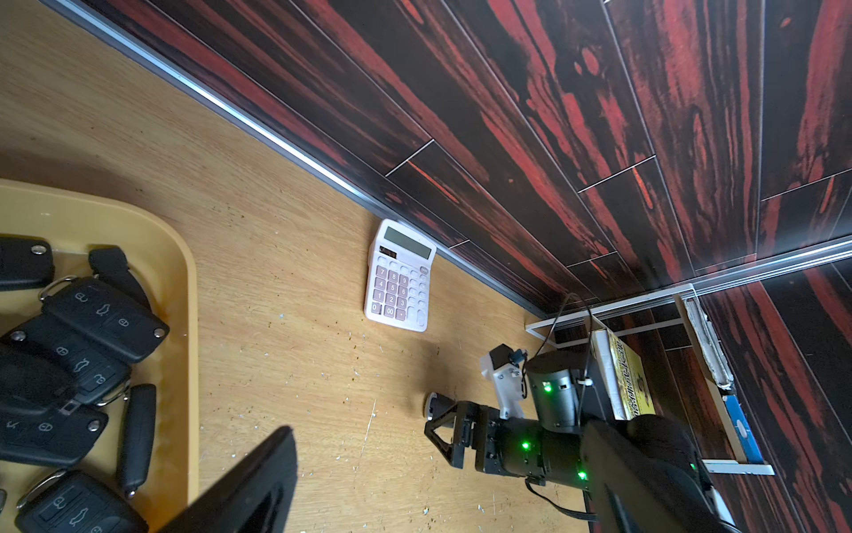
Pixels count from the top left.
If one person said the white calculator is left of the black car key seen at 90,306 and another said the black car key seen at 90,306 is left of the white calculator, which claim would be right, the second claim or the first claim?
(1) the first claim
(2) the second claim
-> 2
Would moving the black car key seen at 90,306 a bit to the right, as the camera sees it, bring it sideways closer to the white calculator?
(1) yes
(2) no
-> 1
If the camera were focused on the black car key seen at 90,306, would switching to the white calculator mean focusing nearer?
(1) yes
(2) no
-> 2
